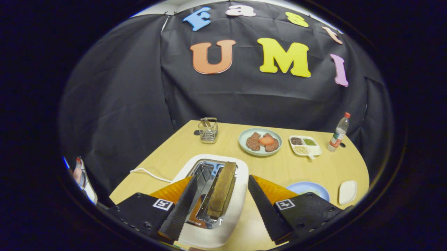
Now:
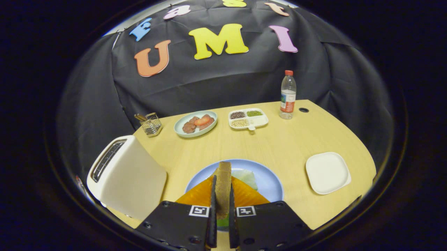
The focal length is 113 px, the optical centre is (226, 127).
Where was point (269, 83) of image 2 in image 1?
[319, 113]
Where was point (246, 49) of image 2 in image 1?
[309, 74]
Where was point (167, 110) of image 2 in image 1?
[218, 115]
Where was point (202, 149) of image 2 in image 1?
[272, 170]
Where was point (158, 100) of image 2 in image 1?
[210, 102]
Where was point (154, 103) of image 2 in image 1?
[205, 104]
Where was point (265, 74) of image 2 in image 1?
[317, 103]
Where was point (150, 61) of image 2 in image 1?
[209, 58]
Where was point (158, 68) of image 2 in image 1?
[217, 68]
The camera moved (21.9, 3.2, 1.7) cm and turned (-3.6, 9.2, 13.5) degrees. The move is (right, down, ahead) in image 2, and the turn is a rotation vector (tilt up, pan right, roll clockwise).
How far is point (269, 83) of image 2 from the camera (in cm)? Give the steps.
In image 1: (319, 113)
Lens distortion: too large to triangulate
Depth by eye ≈ 66.8 cm
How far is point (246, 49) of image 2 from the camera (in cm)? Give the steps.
In image 1: (309, 74)
Lens distortion: too large to triangulate
Depth by eye ≈ 53.9 cm
